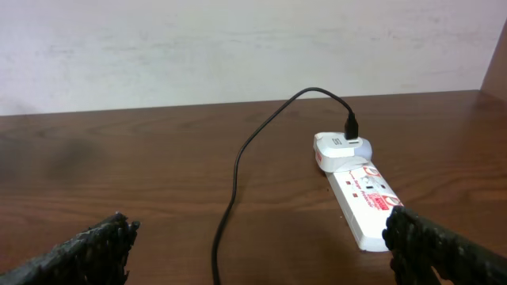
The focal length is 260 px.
Question: Can you tell me the distance from the gripper's fingers to the adapter at pixel (337, 150)? Measure in cm.
Answer: 26.0 centimeters.

Question: Can you tell me the distance from the gripper's fingers to the socket at pixel (360, 197)? Measure in cm.
Answer: 23.8 centimeters.

